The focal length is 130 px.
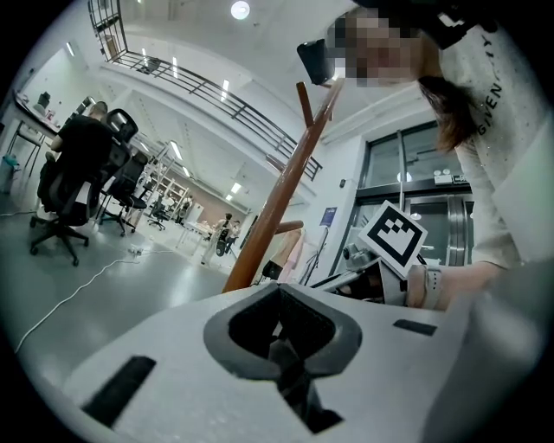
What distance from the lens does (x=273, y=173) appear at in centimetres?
281.6

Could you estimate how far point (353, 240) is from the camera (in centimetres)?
222.6
